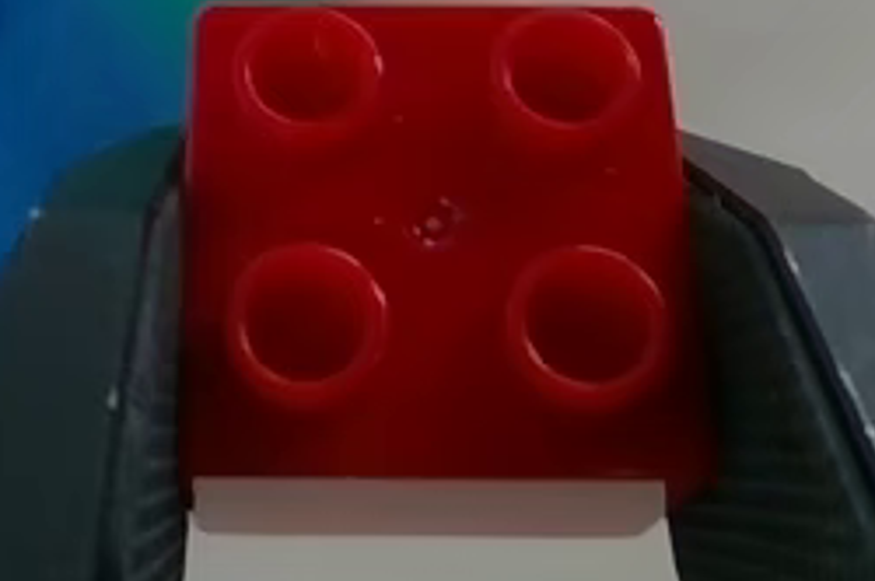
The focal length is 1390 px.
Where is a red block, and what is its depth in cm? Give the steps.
Pixel: (432, 246)
Endpoints: (445, 479), (456, 6)
Apparent span = √((456 - 445)² + (479 - 6)²) = 473 px
Physical span ≈ 3.2 cm
Distance = focal length · physical span / apparent span = 1390 · 3.2 / 473 = 9.4 cm
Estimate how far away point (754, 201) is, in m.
0.083
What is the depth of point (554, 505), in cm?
8.6
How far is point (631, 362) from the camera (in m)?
0.084
